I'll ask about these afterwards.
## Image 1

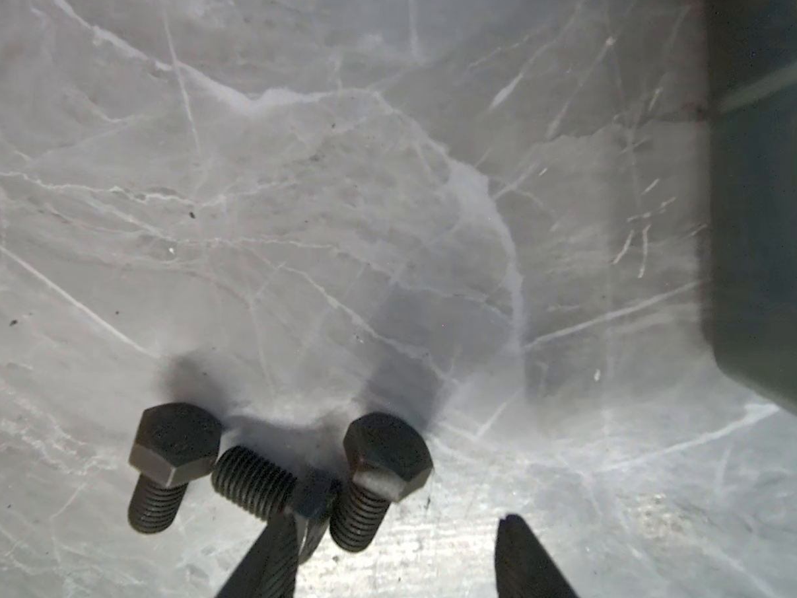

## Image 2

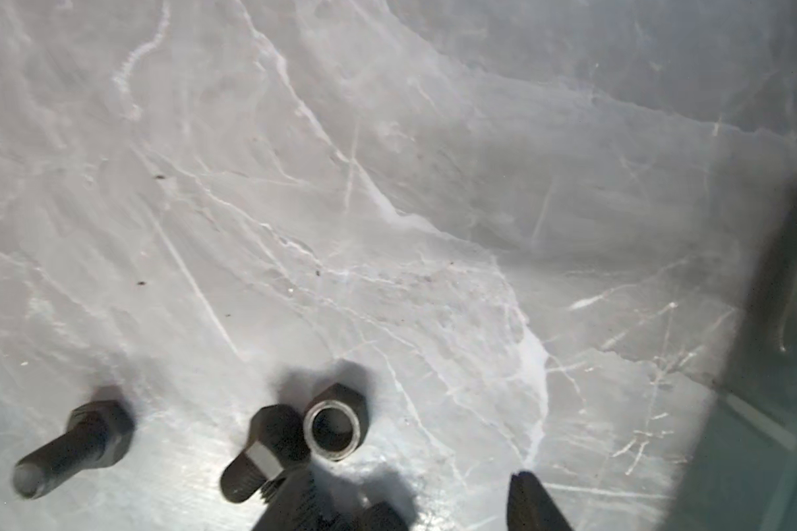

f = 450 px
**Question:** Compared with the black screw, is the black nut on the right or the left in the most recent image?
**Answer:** Right.

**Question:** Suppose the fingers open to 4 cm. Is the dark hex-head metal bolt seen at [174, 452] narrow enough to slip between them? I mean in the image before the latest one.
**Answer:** Yes.

